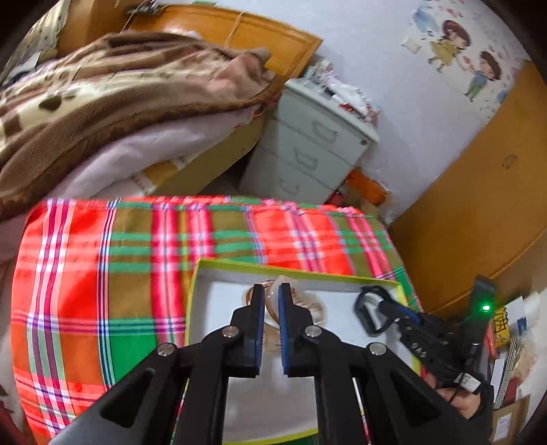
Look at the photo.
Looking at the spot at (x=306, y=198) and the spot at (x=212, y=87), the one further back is the spot at (x=306, y=198).
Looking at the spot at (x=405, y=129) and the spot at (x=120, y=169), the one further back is the spot at (x=405, y=129).
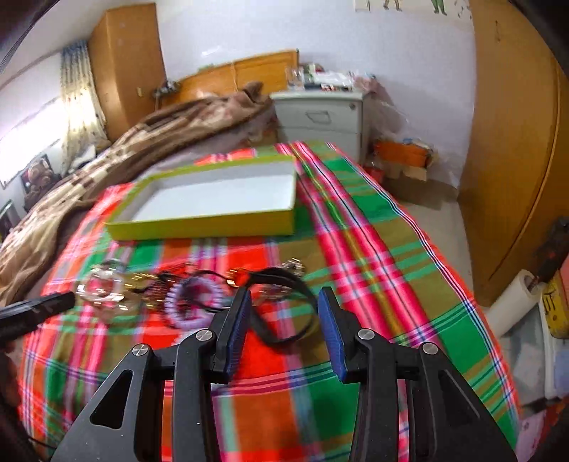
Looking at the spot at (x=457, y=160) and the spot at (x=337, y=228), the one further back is the spot at (x=457, y=160).
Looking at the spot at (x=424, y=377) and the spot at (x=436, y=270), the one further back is the spot at (x=436, y=270).
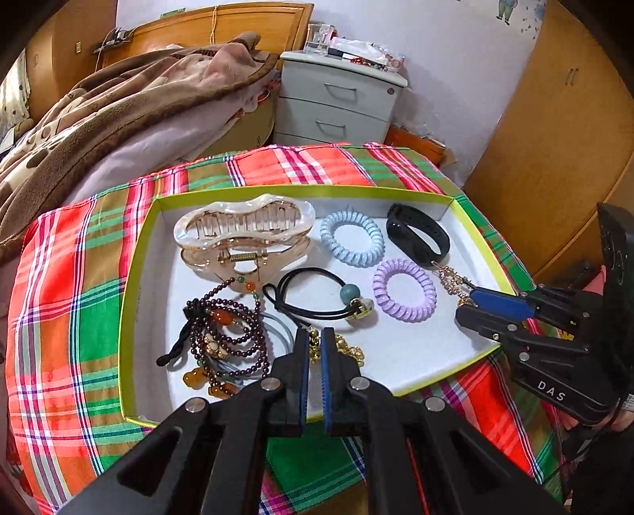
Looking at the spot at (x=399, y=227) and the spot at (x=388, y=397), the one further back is the spot at (x=399, y=227).
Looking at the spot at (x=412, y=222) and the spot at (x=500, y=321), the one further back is the spot at (x=412, y=222).
